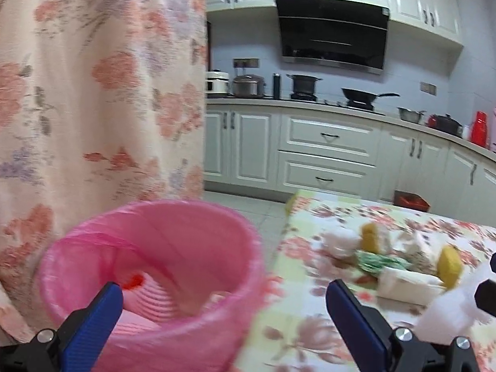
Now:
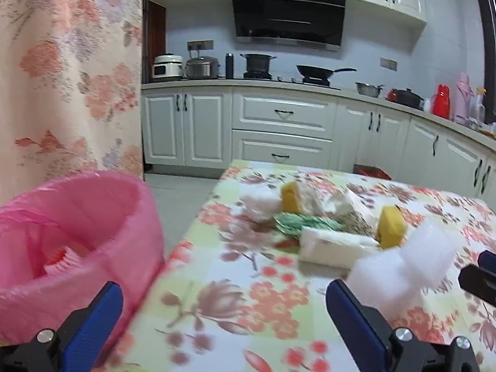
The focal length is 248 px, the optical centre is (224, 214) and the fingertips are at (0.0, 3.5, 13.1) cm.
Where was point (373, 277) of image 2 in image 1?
[444, 314]
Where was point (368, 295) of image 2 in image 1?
[439, 329]
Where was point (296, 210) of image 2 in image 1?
[373, 249]
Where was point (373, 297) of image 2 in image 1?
[442, 331]
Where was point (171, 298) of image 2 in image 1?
[272, 332]
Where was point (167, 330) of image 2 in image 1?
[274, 362]
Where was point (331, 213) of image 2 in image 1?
[400, 252]
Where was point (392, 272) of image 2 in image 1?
[457, 309]
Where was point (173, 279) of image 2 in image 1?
[271, 314]
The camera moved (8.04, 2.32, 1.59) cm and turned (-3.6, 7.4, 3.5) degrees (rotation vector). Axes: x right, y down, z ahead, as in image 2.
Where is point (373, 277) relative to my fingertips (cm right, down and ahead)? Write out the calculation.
Same point in image 1: (444, 314)
Lens distortion: too large to triangulate
Depth: about 17.4 cm
Right of the camera: about 12.4 cm
Down from the camera: about 5.2 cm
Offset = (right, down, depth) - fingertips = (12.4, 5.2, 17.4) - (0.0, 3.5, 13.1) = (12.4, 1.7, 4.3) cm
If I closed now, would that point be between the fingertips? no
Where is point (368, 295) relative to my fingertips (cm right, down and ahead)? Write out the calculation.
Same point in image 1: (439, 329)
Lens distortion: too large to triangulate
Depth: about 17.3 cm
Right of the camera: about 12.0 cm
Down from the camera: about 6.7 cm
Offset = (right, down, depth) - fingertips = (12.0, 6.7, 17.3) - (0.0, 3.5, 13.1) = (12.0, 3.2, 4.2) cm
If I closed now, would that point be between the fingertips? no
